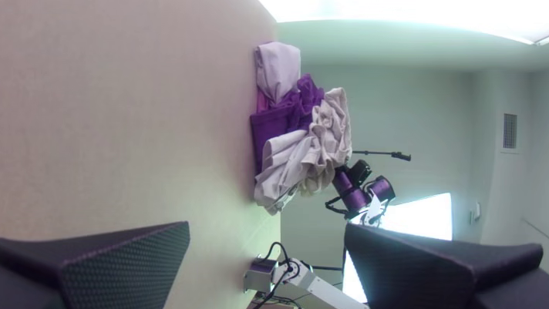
Which is closest to the camera between the point at (167, 171) and the beige cloth near (328, 137)?
A: the point at (167, 171)
B: the beige cloth near (328, 137)
=> A
Tell me the distance from the viewpoint to the point at (439, 154).
A: 100.0 centimetres
B: 183.4 centimetres
=> B
How far does the point at (233, 195) lie from the point of view of this shot?
A: 16.7 centimetres
B: 50.3 centimetres
C: 24.1 centimetres
D: 34.8 centimetres
=> B
Report the depth value at the point at (419, 211).
A: 215.0 centimetres
B: 126.3 centimetres
C: 366.0 centimetres
=> B
How far apart, point to point, are the point at (167, 171) and the beige cloth near (328, 137)?
A: 34.6 centimetres
B: 21.6 centimetres
C: 55.5 centimetres
D: 88.9 centimetres
=> A
Compute the depth of the point at (249, 197) in camera coordinates.
A: 125.2 centimetres
B: 58.3 centimetres
C: 577.3 centimetres
D: 268.9 centimetres
=> B
Need the farther of the point at (255, 43) and the point at (45, 188) from the camera.
A: the point at (255, 43)
B: the point at (45, 188)
=> A
If you stretched a string from the point at (439, 154) straight to the point at (45, 188), how long would it be?
A: 225.1 centimetres
B: 57.9 centimetres
C: 114.2 centimetres
=> A
